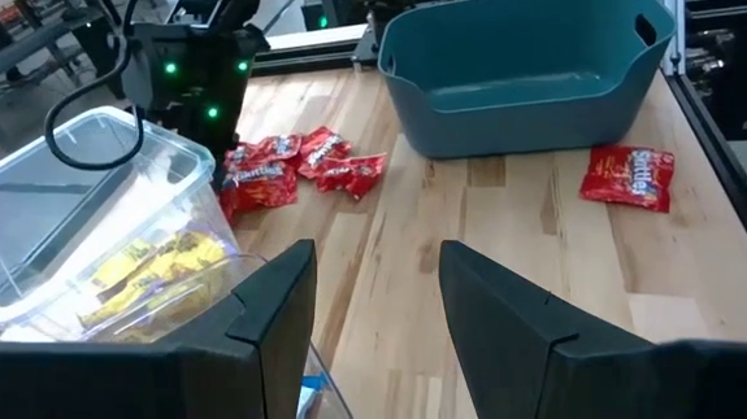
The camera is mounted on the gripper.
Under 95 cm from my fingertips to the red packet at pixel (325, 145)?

yep

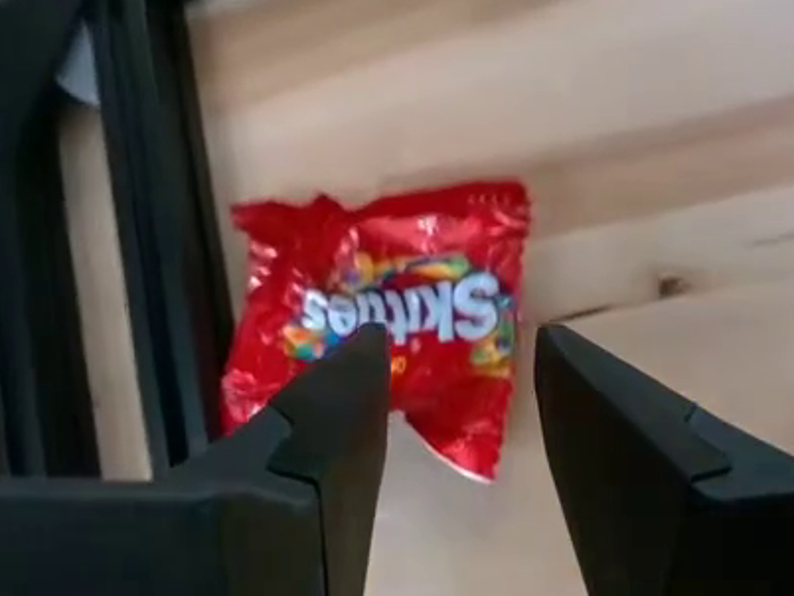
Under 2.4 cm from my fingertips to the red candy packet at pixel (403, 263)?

nope

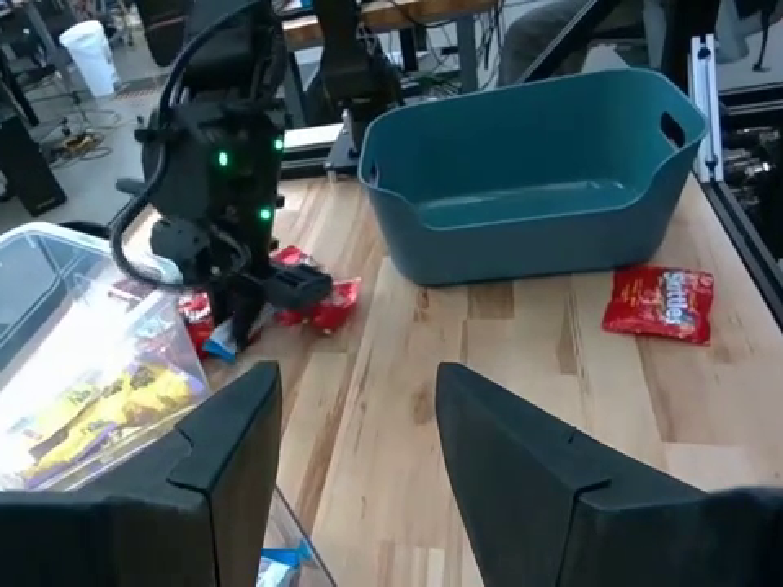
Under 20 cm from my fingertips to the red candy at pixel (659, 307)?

nope

